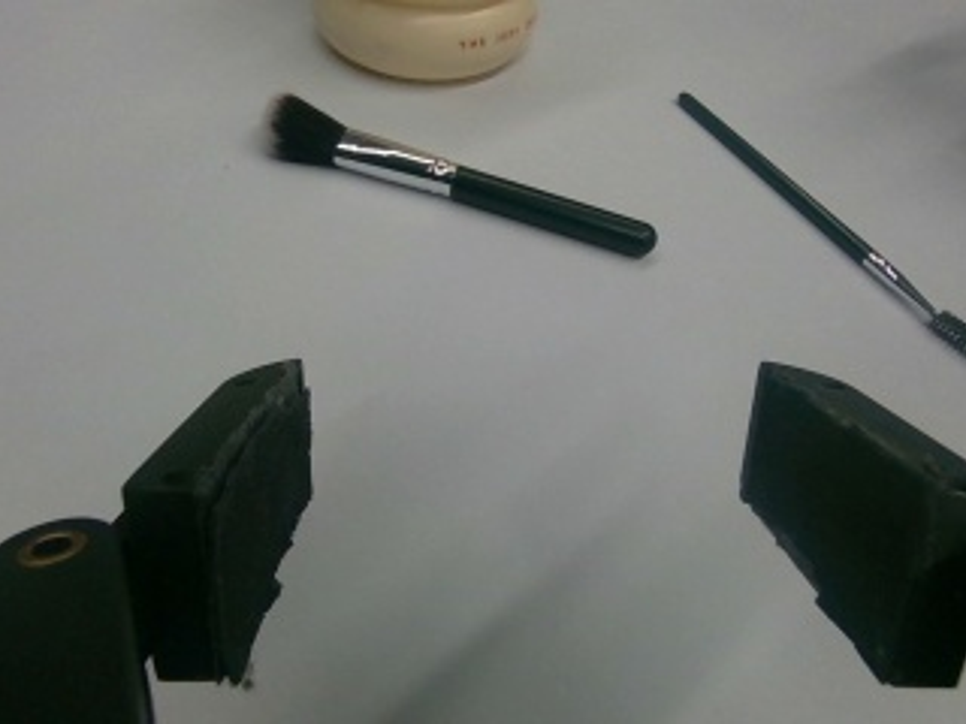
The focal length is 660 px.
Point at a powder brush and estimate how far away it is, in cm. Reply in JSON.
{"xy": [466, 179], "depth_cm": 23.9}
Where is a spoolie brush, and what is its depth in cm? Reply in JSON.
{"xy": [837, 233], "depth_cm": 24.7}
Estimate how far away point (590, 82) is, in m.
0.304
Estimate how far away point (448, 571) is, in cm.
15.9
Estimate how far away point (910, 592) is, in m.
0.070
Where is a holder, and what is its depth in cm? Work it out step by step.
Position in the image: (427, 34)
Edge pixels: (327, 42), (526, 42)
Size in pixels = 526 − 327 = 199 px
Actual size ≈ 8.7 cm
Distance = focal length × actual size ÷ size in pixels = 660 × 8.7 ÷ 199 = 28.9 cm
